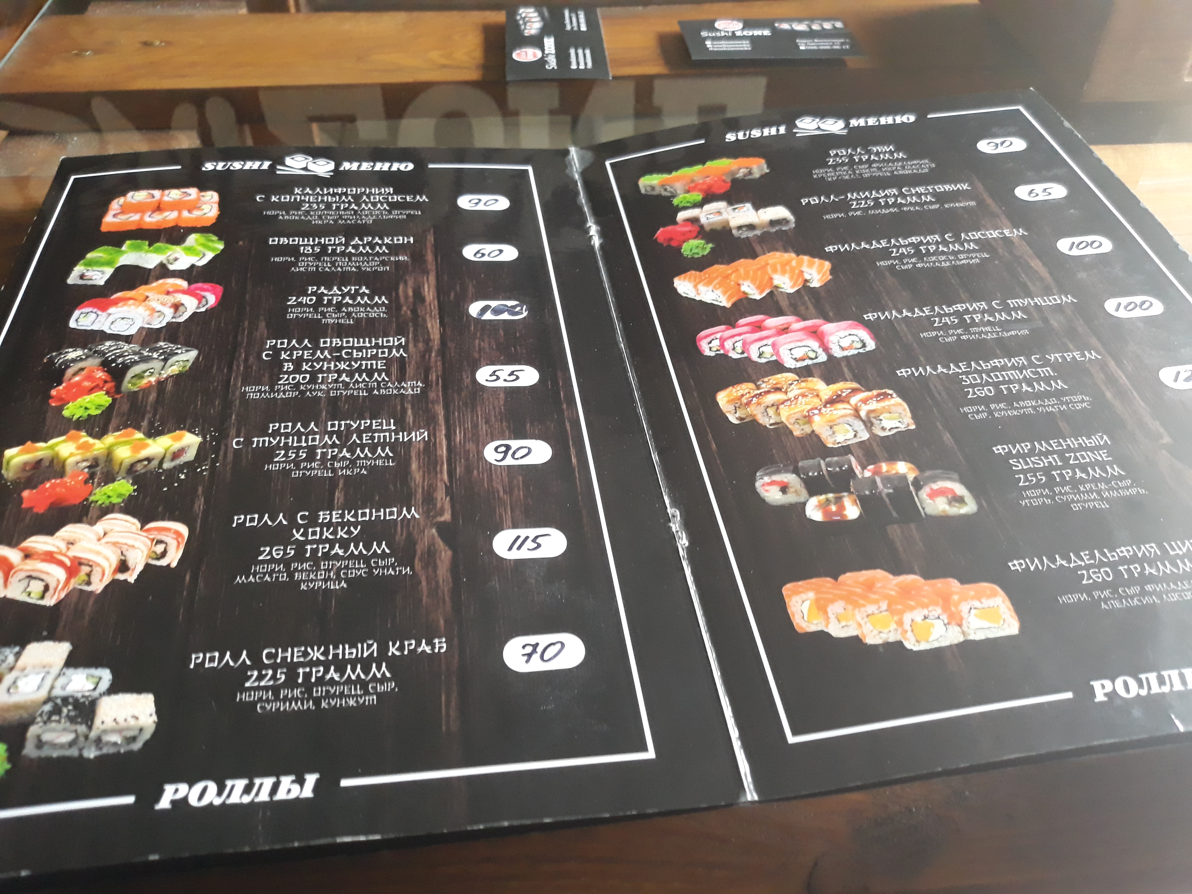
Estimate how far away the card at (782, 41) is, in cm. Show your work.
Edges: (684, 39), (854, 39)
Physical size ~ 8.8 cm
Apparent size = 854 - 684 = 170 px
Focal length ~ 930 px
Depth = focal length * physical size / apparent size = 930 * 8.8 / 170 = 48.1 cm
